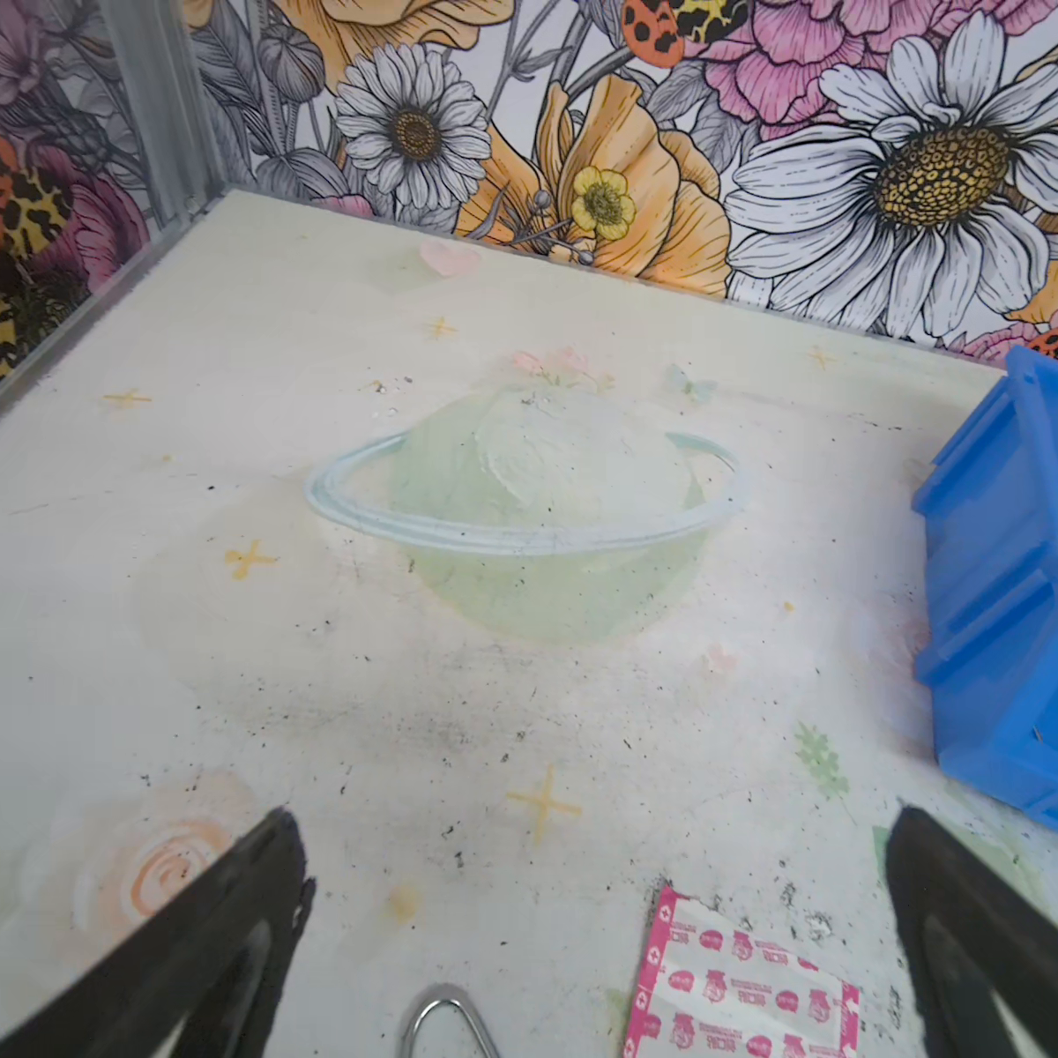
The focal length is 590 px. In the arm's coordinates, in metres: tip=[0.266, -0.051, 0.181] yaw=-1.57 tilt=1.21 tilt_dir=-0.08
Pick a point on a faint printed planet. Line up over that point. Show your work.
Faint printed planet: pixel (552, 512)
Spot straight below the gripper: (504, 989)
Error right in the picture ≈ 0.008 m
Error up in the picture ≈ 0.223 m
Picture right, in the arm's axes = (cos(yaw), sin(yaw)) = (cos(-1.57), sin(-1.57)) = (0.001, -1.000)
Picture up, in the arm's axes = (-sin(yaw), cos(yaw)) = (1.000, 0.001)
Move = error right × picture right + error up × picture up = 0.008 × (0.001, -1.000) + 0.223 × (1.000, 0.001) = (0.223, -0.008) m
Goal = tip + move = (0.266, -0.051) + (0.223, -0.008) = (0.489, -0.059) m
Length of the move = √(0.223² + (-0.008)²) = 0.223 m
Lined up to begin with (within 0.02 m)? 0.223 ≥ 0.02, so no
